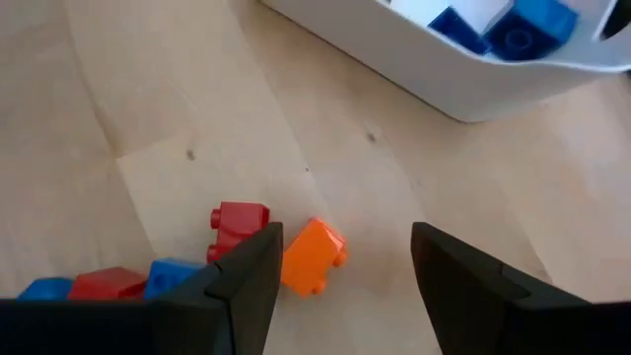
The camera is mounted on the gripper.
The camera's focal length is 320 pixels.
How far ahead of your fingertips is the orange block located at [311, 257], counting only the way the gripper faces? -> 2.5 cm
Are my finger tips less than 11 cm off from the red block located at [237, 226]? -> yep
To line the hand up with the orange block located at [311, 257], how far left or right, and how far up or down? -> left: 1.3 cm and down: 2.8 cm
